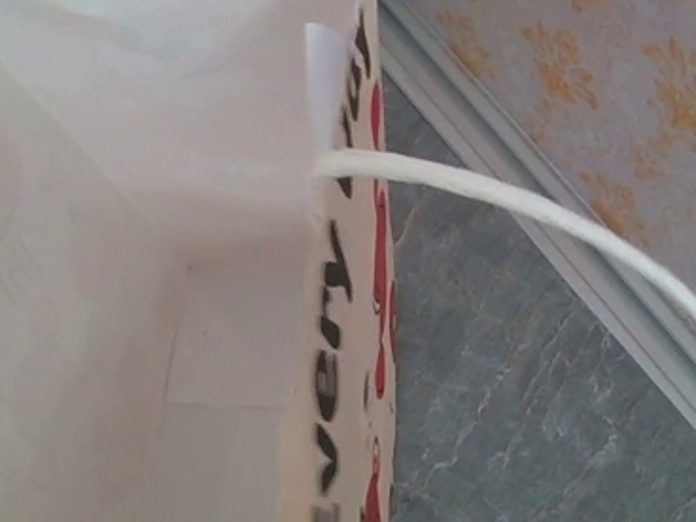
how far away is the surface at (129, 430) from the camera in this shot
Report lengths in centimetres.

33.6 centimetres

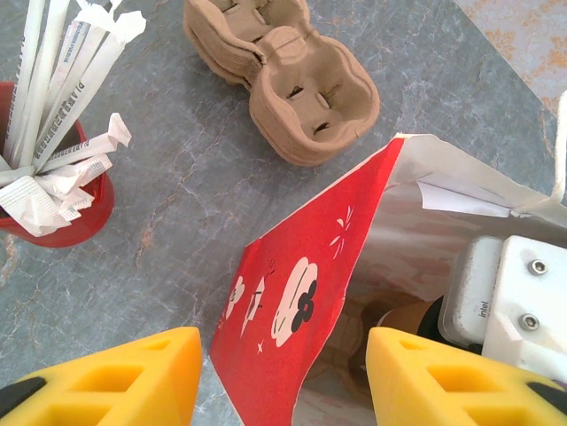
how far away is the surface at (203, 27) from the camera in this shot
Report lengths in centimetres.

31.1 centimetres

